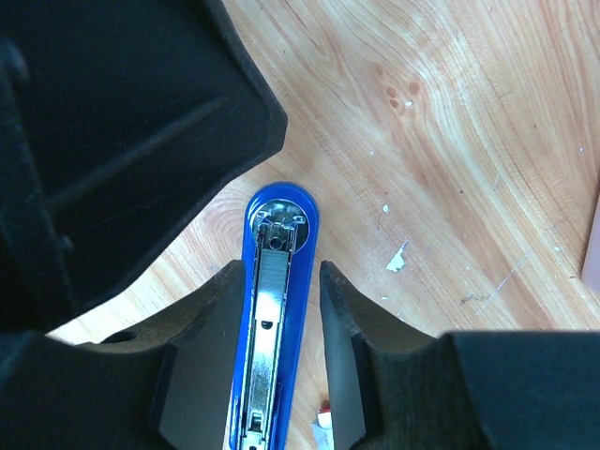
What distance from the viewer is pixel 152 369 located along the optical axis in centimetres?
4.9

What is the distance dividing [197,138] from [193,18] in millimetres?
24

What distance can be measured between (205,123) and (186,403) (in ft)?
0.18

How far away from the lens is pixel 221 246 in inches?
7.49

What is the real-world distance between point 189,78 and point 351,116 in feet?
0.38

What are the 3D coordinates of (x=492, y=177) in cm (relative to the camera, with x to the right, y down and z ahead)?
(9.6, -2.2, 17.8)

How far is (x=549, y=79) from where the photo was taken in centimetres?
16.8

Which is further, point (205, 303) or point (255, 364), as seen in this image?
point (255, 364)

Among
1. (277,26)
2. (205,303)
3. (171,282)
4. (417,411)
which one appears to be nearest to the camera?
(417,411)

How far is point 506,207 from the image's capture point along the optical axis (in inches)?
7.11

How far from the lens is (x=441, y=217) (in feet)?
0.60

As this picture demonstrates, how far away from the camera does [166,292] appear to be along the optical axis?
0.644 ft

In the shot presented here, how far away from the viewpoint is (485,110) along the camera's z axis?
0.565 feet

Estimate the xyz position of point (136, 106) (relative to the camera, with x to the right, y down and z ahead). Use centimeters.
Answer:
(-2.8, -2.0, 6.4)

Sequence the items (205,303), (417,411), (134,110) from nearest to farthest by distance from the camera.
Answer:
(417,411) → (134,110) → (205,303)

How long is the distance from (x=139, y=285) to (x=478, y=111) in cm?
19.4

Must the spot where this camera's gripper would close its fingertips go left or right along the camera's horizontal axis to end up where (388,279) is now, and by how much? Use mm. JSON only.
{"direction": "right", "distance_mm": 54}

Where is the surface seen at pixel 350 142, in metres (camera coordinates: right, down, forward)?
(0.026, -0.039, 0.178)

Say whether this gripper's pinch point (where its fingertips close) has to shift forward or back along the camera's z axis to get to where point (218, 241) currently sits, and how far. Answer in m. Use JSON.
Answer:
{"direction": "forward", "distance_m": 0.041}

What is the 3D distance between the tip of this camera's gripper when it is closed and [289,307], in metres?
0.04

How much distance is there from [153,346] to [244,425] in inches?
5.47

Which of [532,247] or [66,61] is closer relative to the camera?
[66,61]

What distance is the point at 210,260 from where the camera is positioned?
19.2 cm

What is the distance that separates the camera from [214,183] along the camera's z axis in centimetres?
9.1

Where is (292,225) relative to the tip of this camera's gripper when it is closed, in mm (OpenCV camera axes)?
(4, -18, 21)

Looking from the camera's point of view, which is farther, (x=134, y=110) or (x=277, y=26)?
(x=277, y=26)

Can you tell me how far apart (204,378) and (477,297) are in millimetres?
161
